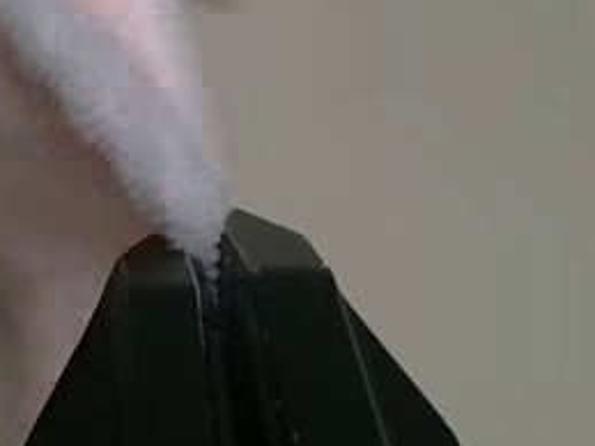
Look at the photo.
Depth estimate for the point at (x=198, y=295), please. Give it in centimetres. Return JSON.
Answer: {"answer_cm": 7.4}
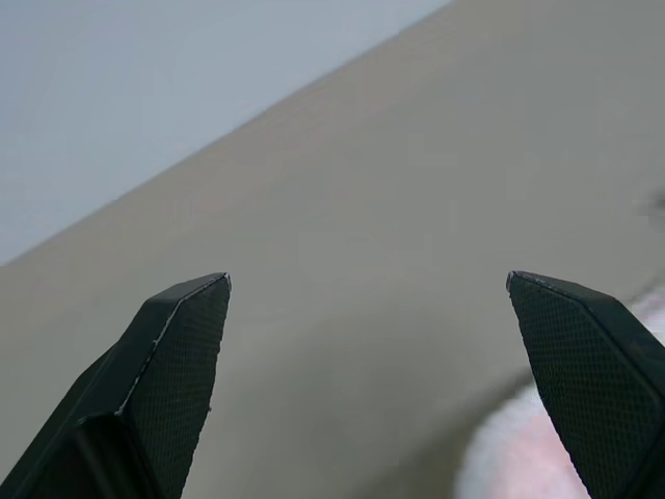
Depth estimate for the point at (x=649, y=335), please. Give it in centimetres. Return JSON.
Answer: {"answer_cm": 6.7}
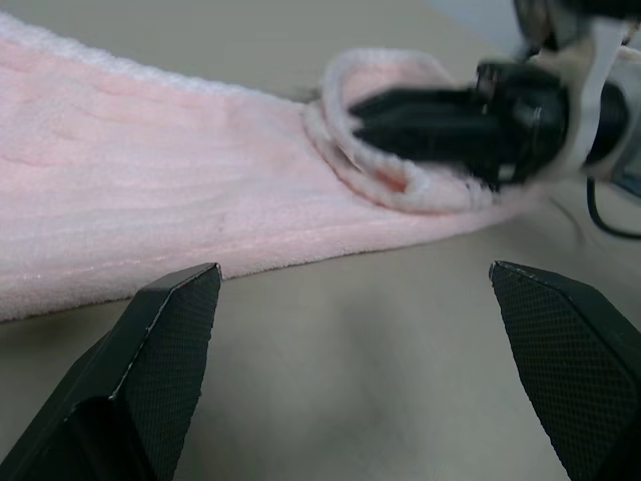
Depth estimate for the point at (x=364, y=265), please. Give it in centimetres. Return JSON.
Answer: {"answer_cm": 16.8}
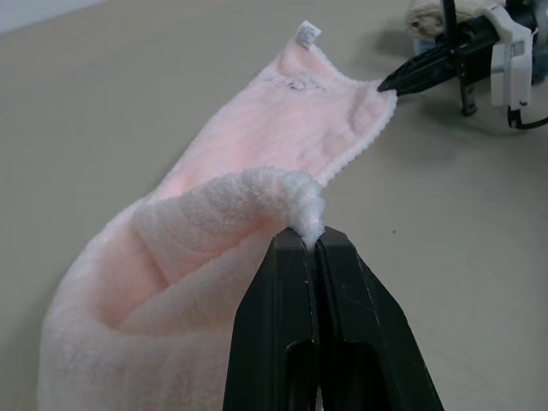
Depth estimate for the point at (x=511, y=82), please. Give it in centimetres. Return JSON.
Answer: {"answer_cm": 27.0}
